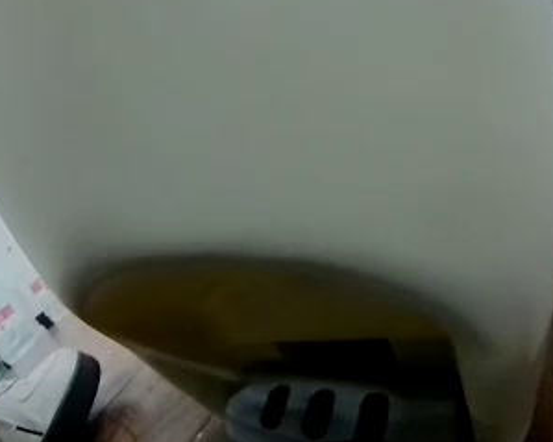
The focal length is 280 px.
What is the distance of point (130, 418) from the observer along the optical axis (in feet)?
0.741

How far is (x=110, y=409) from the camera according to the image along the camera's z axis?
26.0 cm

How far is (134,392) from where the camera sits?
0.270 m

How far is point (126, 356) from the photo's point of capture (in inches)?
14.90

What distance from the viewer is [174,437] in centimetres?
17.7

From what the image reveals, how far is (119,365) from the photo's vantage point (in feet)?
1.178

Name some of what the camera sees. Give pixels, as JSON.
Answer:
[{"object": "bin", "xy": [250, 71]}, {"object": "grey foot pedal", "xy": [313, 409]}]

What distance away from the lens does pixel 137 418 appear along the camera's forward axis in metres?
0.221
